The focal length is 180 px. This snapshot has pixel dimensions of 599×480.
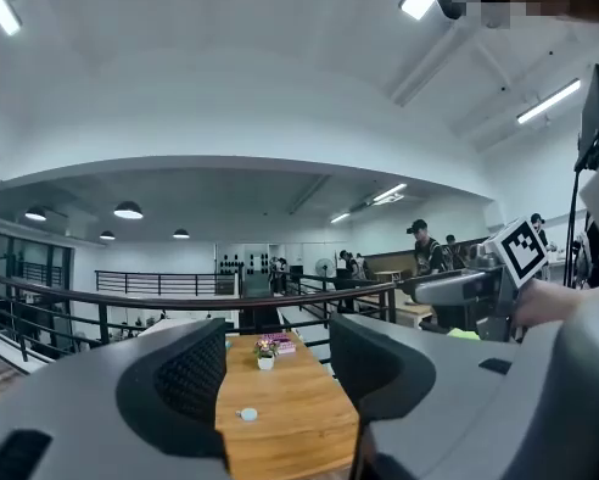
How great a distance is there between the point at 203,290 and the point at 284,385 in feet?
21.57

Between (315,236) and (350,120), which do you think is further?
(315,236)

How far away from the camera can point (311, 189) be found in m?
5.08

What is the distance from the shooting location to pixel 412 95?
6.547 ft

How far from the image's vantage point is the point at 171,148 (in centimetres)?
119.5

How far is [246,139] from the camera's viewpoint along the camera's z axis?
4.641ft

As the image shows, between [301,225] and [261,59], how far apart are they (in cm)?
509.4

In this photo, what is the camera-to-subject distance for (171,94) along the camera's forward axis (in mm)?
1245

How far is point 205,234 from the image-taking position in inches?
219.39

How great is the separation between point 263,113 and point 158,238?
592.7 cm

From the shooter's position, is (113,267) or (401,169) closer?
(401,169)

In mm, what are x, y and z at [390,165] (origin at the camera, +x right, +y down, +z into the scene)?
(1027, -817, 1891)

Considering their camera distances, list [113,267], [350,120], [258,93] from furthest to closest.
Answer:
1. [113,267]
2. [350,120]
3. [258,93]

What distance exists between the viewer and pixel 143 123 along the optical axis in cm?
113.3

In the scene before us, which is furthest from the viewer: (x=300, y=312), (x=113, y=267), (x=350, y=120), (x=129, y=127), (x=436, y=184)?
(x=113, y=267)

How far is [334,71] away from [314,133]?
1242mm

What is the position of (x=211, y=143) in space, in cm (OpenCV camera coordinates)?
(-72.7, -81.6, 131.2)

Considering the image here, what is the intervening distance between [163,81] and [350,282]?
10.763ft

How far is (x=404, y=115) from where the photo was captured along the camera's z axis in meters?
2.22

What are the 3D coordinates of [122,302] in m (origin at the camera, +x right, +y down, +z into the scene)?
(-1.307, 0.503, 0.986)

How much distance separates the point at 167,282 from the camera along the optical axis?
18.331 ft

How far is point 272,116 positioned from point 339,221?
17.257ft
